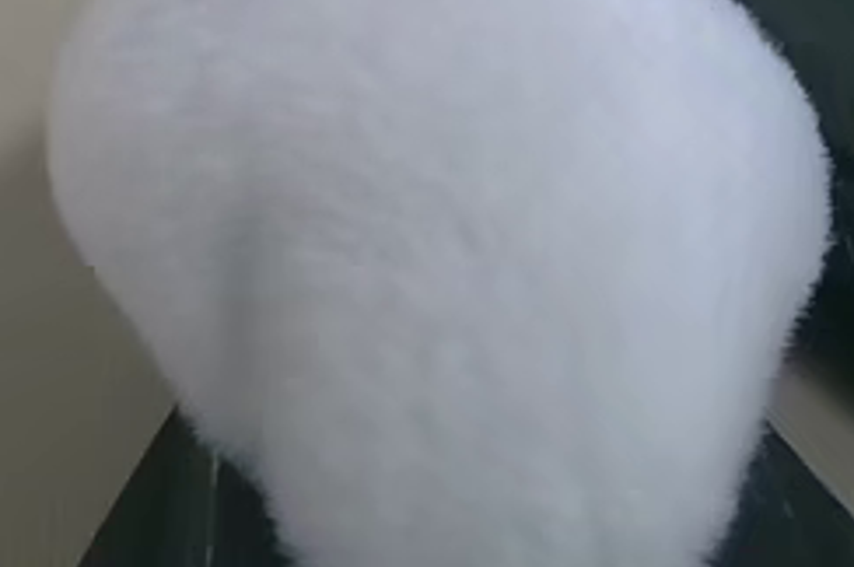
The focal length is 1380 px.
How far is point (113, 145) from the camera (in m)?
0.071
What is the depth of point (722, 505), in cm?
6.3
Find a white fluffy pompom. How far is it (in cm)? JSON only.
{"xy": [442, 351], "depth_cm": 6.0}
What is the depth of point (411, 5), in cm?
6.7
